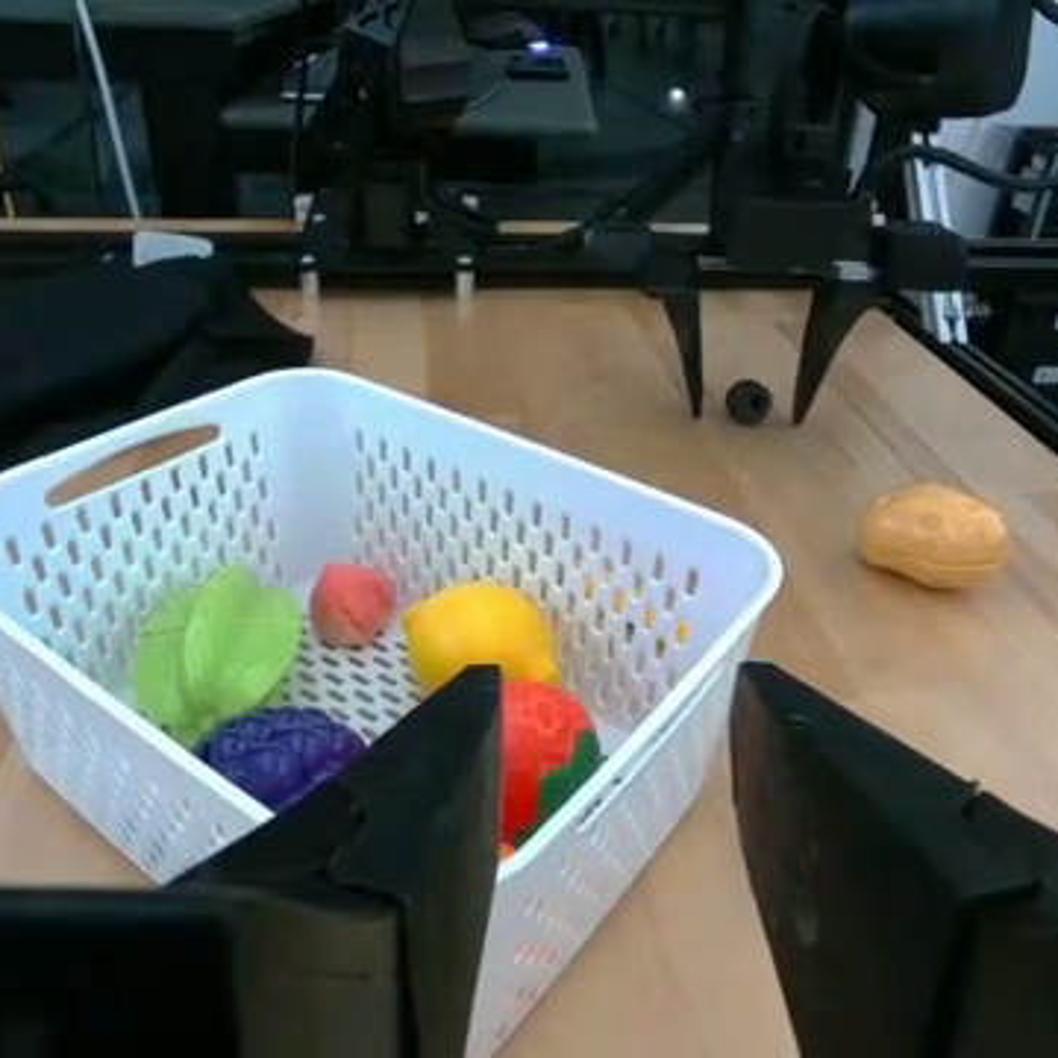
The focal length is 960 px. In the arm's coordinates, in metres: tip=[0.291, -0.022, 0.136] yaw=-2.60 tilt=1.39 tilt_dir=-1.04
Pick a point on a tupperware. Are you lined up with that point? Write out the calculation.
Tupperware: at (42, 589)
Spot straight below the gripper: below the image
Gap right in the image ≈ -0.148 m
Gap up in the image ≈ 0.146 m
Image right, in the arm's axes = (cos(yaw), sin(yaw)) = (cos(-2.60), sin(-2.60)) = (-0.857, -0.516)
Image up, in the arm's axes = (-sin(yaw), cos(yaw)) = (0.516, -0.857)
Move = gap right · image right + gap up · image up = -0.148 · (-0.857, -0.516) + 0.146 · (0.516, -0.857) = (0.202, -0.049) m
New position = tip + move = (0.291, -0.022) + (0.202, -0.049) = (0.493, -0.071) m
Distance to move = √(0.202² + (-0.049)²) = 0.208 m
Lined up (within 0.02 m)? 0.208 ≥ 0.02, so no
